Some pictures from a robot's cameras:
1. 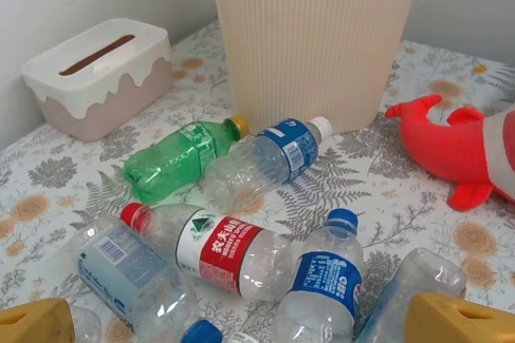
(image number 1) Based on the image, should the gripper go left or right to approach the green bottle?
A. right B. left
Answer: B. left
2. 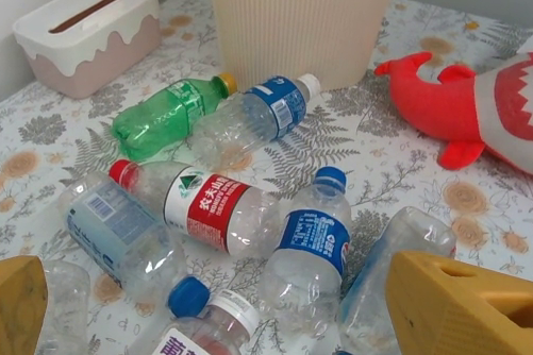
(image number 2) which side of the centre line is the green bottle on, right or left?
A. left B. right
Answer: A. left
